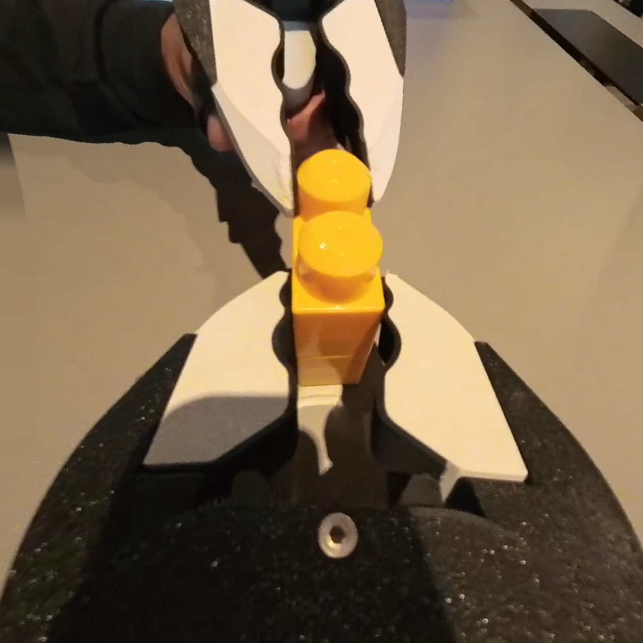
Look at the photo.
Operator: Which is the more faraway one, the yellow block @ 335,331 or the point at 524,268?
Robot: Comparing the yellow block @ 335,331 with the point at 524,268, the object at greater depth is the point at 524,268.
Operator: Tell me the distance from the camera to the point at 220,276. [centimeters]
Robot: Looking through the camera, the point at 220,276 is about 20.9 cm away.
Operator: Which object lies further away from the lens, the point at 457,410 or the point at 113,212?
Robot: Of the point at 457,410 and the point at 113,212, the one farther from the camera is the point at 113,212.
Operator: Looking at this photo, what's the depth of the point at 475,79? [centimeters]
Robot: The point at 475,79 has a depth from the camera of 34.0 cm.
